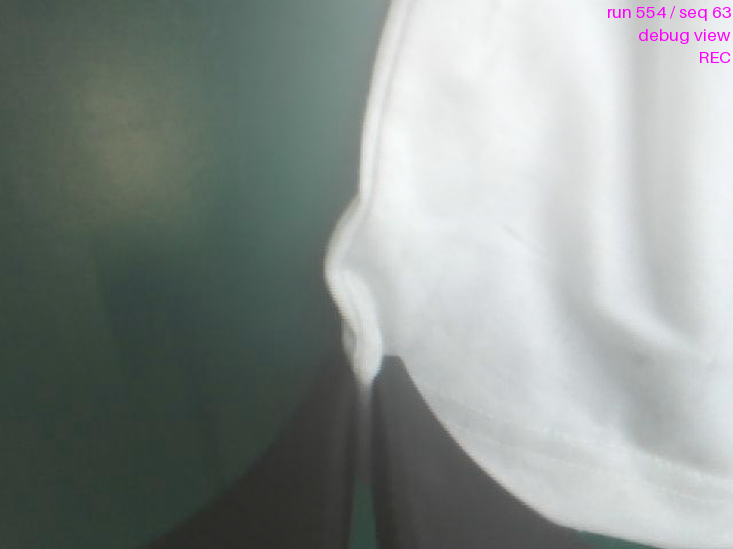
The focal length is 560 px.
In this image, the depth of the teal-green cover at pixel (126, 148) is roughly 4.0 inches.
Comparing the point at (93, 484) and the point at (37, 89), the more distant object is the point at (93, 484).
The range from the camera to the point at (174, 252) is 4.3 inches.
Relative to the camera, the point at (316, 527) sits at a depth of 2.4 inches.
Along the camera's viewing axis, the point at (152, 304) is 4.5 inches out.
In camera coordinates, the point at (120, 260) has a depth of 4.3 inches.
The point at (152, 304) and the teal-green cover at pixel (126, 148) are 1.2 inches apart.
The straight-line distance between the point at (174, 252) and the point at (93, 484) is 2.4 inches.
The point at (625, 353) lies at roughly 4.8 inches from the camera.
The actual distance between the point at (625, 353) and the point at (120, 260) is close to 4.2 inches.
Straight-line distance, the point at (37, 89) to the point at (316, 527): 3.4 inches.
